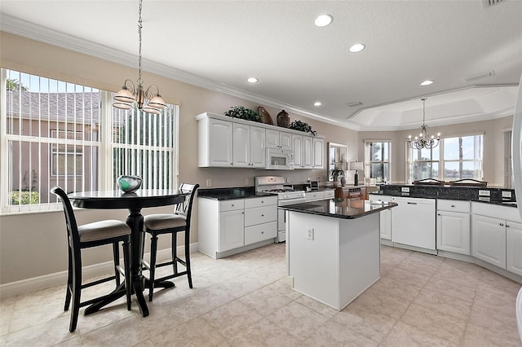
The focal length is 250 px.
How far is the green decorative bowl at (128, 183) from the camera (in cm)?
240.0
